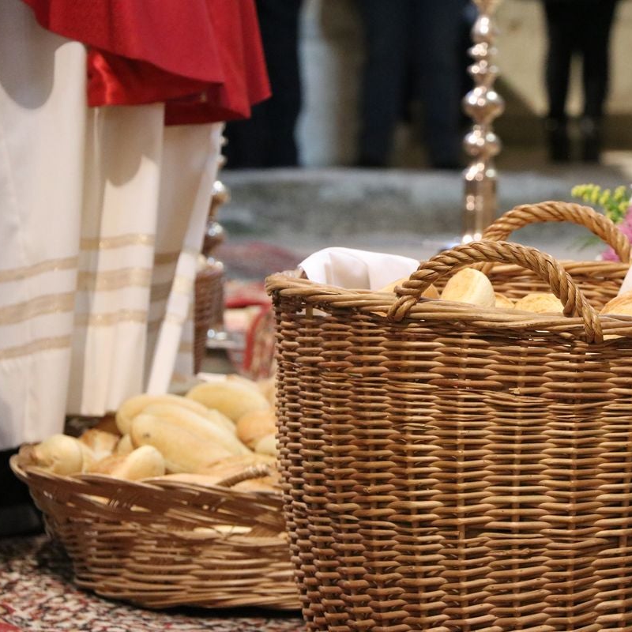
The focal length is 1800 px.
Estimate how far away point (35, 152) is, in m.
2.037
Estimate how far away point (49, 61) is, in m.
2.037
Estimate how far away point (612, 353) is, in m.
1.532
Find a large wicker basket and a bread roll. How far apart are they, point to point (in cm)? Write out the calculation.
Large wicker basket: at (167, 540), depth ≈ 188.7 cm
Bread roll: at (198, 426), depth ≈ 205.4 cm
Offset in the image plane ≈ 11.0 cm
Depth offset = 205.4 - 188.7 = 16.7 cm
Distance = sqrt(offset in the image plane^2 + depth offset^2) = sqrt(11.0^2 + 16.7^2) = 20.0 cm
